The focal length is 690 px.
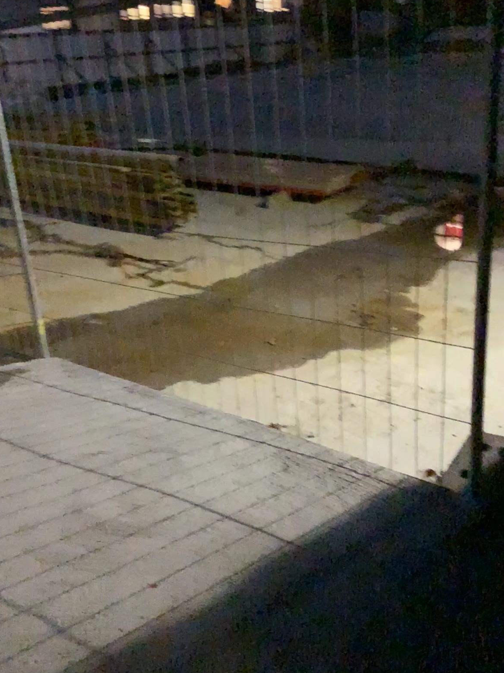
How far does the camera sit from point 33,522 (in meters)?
2.44

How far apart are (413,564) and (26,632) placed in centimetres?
113

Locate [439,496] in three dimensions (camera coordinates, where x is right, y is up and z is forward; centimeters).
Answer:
(63, -54, 235)

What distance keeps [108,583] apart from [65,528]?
0.36 meters

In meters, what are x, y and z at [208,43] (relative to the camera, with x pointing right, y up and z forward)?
(-0.16, 1.06, 2.49)

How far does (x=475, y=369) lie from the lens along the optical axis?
2.49 metres

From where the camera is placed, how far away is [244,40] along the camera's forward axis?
2395 millimetres

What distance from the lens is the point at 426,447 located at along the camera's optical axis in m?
3.12

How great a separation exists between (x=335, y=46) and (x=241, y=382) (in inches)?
79.3

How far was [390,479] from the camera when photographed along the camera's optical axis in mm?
2466

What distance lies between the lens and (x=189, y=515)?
2.39 meters

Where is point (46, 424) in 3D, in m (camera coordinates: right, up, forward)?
(-0.94, -0.40, 3.12)

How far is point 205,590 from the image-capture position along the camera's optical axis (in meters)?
2.03

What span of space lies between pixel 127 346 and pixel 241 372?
927mm

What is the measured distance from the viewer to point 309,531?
2.23 meters

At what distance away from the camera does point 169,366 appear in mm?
4159

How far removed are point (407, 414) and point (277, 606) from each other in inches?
58.2
